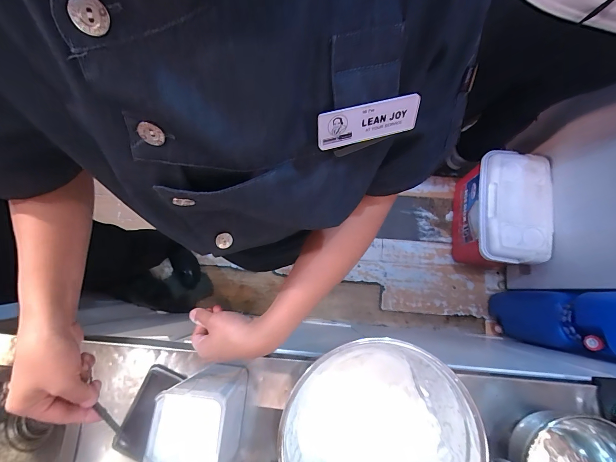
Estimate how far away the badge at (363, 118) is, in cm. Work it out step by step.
Edges: (317, 133), (418, 110)
Real size: about 7.3 cm
Size in pixels = sqrt((418 - 317)^2 + (133 - 110)^2) = 104 px
Focal length: about 310 px
Distance from the camera = focal length * real size / size in pixels = 310 * 7.3 / 104 = 21.8 cm
